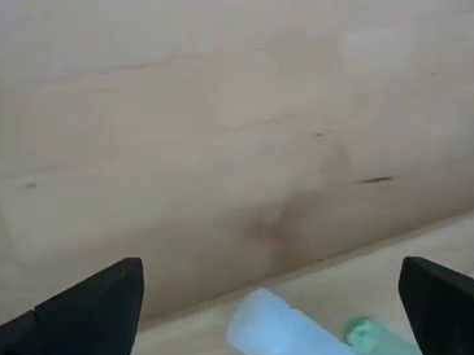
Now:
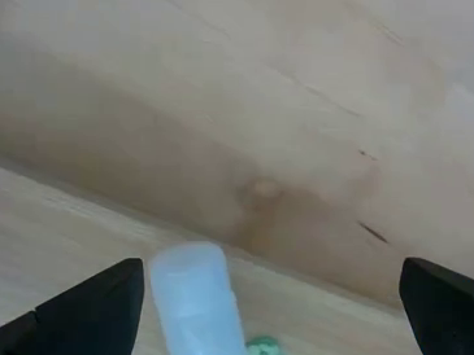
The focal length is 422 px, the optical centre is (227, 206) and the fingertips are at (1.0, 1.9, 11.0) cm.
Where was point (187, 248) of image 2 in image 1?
[243, 305]
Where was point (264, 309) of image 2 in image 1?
[334, 302]
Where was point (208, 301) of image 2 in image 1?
[285, 330]
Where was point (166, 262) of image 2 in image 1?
[238, 326]
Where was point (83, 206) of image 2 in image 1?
[162, 331]
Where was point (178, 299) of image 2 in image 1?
[264, 345]
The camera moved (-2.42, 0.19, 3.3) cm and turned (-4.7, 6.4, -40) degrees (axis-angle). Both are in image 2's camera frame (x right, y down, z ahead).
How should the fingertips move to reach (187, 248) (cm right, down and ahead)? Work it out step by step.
In image 1: (243, 305)
Lens distortion: small
With the camera's turn undone = (243, 305) rotated by (4.7, -6.4, 40) degrees = (144, 244)
Shift in x = 144 − 187 = -43 px
Pixels from centre = 144 − 227 = -83 px
Depth = (focal length × move right − pixels from centre × move ahead) ÷ shift = (422 × (-2.42) − (-83) × 3.3) ÷ (-43) = (-1021.24 − (-273.9)) ÷ (-43) = -747.34 ÷ (-43) = 17.4 cm
Right of the camera = (x − centre x) × depth ÷ focal length = (187 − 227) × 17.4 ÷ 422 = -1.6 cm
Down from the camera = (y − centre y) × depth ÷ focal length = (248 − 206) × 17.4 ÷ 422 = 1.7 cm
Offset = (right, down, depth) − fingertips = (-1.6, 1.7, 17.4) − (1.0, 1.9, 11.0) = (-2.6, -0.2, 6.4) cm
If I closed now, would that point be between the fingertips? no
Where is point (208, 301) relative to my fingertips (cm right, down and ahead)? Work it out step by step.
In image 1: (285, 330)
Lens distortion: small
With the camera's turn undone = (285, 330) rotated by (4.7, -6.4, 40) degrees = (161, 288)
Shift in x = 161 − 208 = -47 px
Pixels from centre = 161 − 227 = -66 px
Depth = (focal length × move right − pixels from centre × move ahead) ÷ shift = (422 × (-2.42) − (-66) × 3.3) ÷ (-47) = (-1021.24 − (-217.8)) ÷ (-47) = -803.44 ÷ (-47) = 17.1 cm
Right of the camera = (x − centre x) × depth ÷ focal length = (208 − 227) × 17.1 ÷ 422 = -0.8 cm
Down from the camera = (y − centre y) × depth ÷ focal length = (301 − 206) × 17.1 ÷ 422 = 3.8 cm
Offset = (right, down, depth) − fingertips = (-0.8, 3.8, 17.1) − (1.0, 1.9, 11.0) = (-1.8, 1.9, 6.1) cm
If I closed now, would that point be between the fingertips? no
